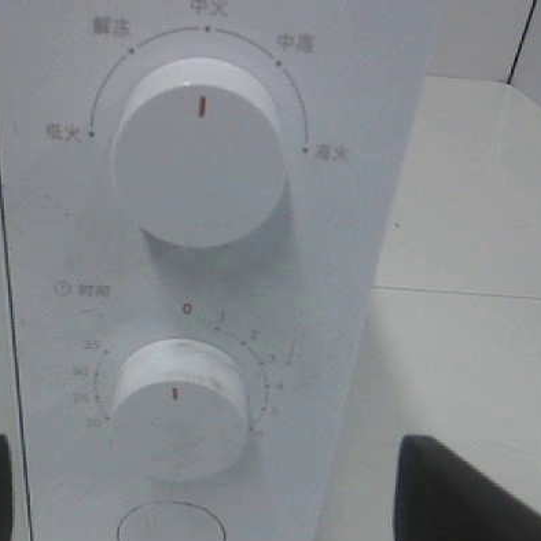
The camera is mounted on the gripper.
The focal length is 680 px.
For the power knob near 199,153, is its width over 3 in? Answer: No.
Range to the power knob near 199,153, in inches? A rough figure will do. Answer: 5 in.
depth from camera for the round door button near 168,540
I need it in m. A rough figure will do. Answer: 0.23 m.
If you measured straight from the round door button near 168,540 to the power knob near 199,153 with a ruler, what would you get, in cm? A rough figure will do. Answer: 14 cm.
